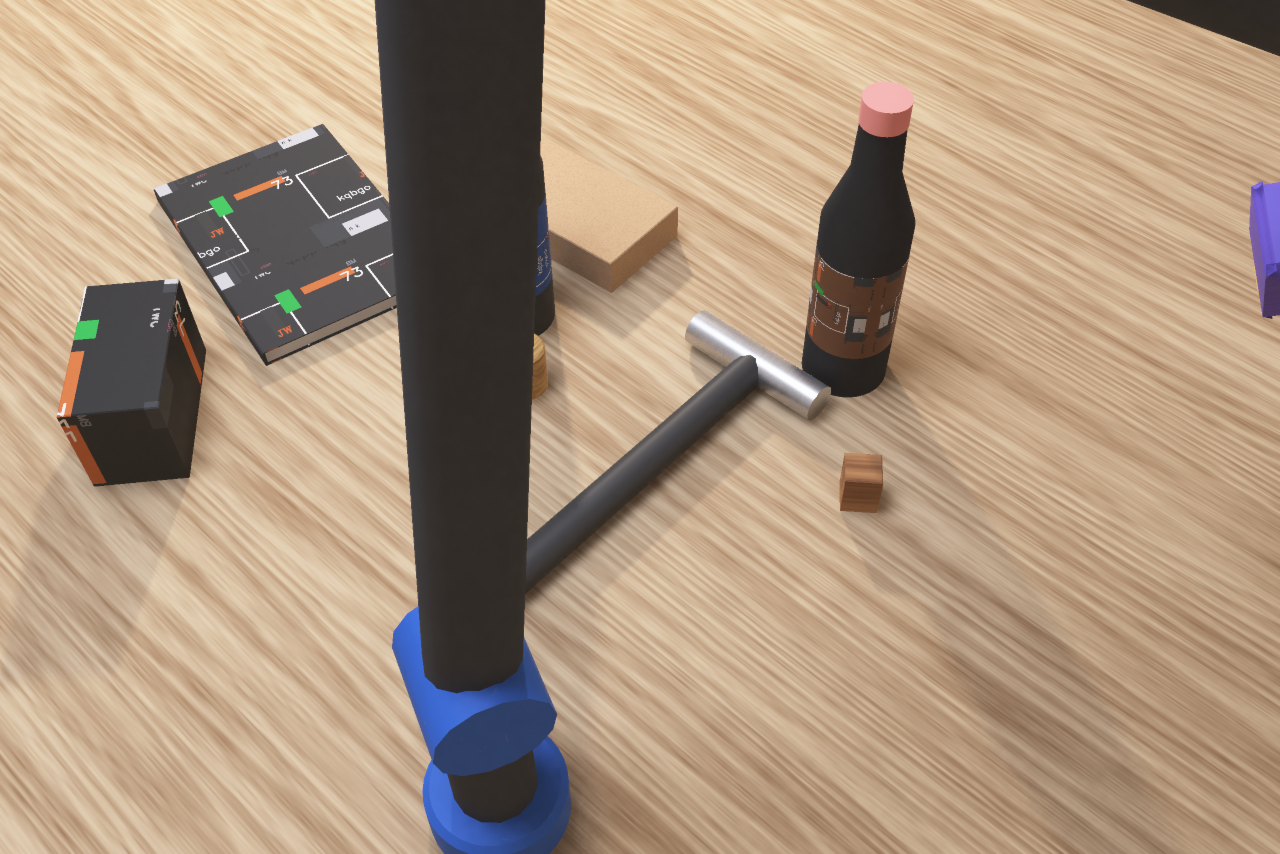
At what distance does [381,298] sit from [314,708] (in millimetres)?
326

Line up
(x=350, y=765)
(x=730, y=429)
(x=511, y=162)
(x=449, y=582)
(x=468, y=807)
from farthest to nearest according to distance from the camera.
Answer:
(x=730, y=429)
(x=350, y=765)
(x=468, y=807)
(x=449, y=582)
(x=511, y=162)

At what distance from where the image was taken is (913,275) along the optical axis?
39.31 inches

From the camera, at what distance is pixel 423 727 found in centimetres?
59.7

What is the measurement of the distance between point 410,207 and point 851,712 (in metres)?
0.48

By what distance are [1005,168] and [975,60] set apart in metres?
0.15

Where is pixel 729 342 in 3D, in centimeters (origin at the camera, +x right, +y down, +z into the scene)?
(6.3, -5.9, 92.1)

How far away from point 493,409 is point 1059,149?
0.79 metres

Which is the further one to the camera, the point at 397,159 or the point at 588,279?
the point at 588,279

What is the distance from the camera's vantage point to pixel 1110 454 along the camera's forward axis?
887 millimetres

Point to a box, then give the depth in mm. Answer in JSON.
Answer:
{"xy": [601, 219], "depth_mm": 996}

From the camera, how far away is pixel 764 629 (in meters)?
0.80

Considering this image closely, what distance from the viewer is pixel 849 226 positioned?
0.81m

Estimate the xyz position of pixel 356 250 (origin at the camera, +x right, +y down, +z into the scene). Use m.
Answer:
(-0.216, -0.134, 1.002)

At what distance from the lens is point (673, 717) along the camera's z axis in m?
0.77

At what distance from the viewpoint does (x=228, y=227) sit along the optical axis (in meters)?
1.02

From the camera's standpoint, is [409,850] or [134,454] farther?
[134,454]

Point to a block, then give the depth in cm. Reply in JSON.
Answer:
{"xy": [861, 482], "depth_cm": 83.3}

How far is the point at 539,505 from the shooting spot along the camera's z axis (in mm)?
864
